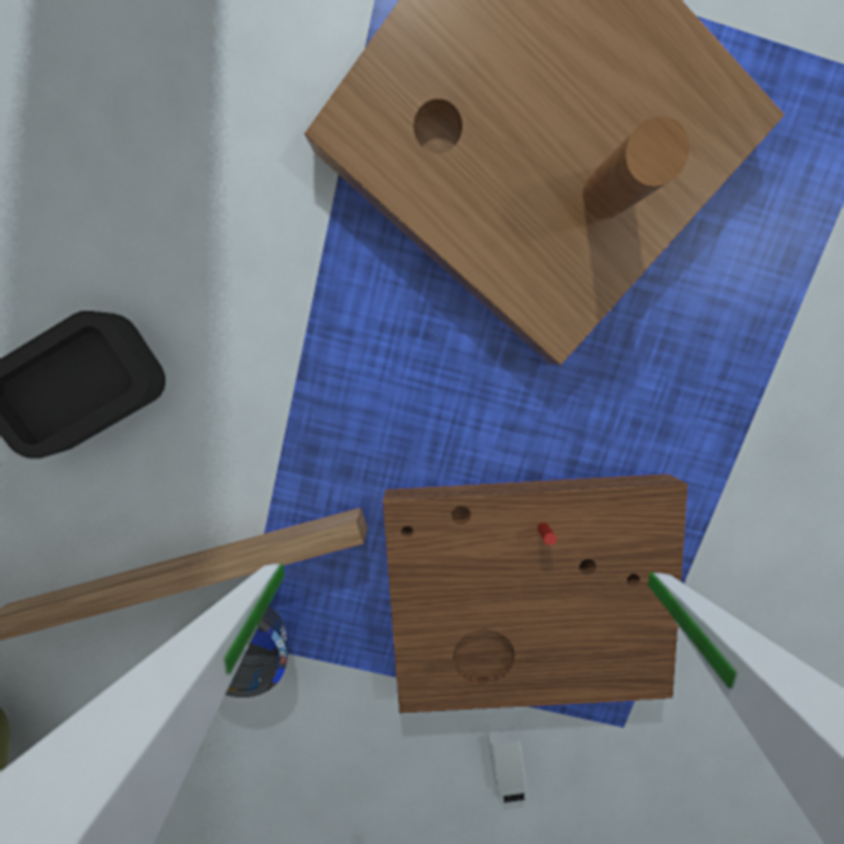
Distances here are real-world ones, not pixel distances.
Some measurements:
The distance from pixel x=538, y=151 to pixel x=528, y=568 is 210 mm.
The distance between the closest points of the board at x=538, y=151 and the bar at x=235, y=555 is 131 mm.
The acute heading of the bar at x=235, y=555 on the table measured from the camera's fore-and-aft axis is 77 degrees.
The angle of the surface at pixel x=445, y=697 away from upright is 90 degrees.
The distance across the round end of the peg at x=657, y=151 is 23 mm.
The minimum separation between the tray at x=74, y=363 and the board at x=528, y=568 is 134 mm.
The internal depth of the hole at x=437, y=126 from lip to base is 10 mm.
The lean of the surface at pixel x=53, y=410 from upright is 90 degrees.
